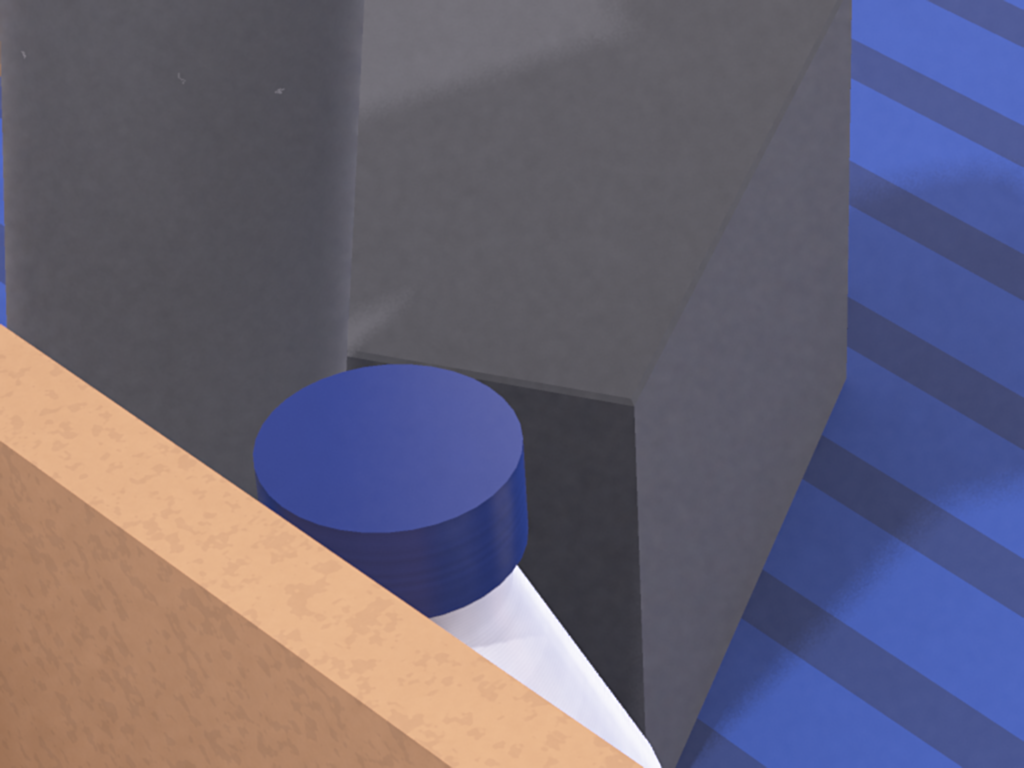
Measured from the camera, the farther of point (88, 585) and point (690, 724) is point (690, 724).
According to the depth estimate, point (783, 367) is sixty-three centimetres from the camera.
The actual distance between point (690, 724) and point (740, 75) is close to twelve centimetres.
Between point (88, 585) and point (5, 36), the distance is eleven centimetres.
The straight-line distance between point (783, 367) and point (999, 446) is six centimetres.
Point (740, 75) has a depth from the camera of sixty centimetres.
